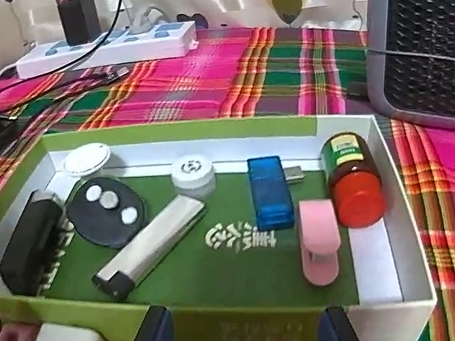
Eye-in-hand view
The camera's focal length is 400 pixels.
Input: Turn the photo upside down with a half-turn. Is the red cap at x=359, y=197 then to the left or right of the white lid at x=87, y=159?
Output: left
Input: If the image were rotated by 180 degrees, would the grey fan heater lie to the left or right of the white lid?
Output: left
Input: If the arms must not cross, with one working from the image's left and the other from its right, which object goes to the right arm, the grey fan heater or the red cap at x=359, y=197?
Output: the grey fan heater
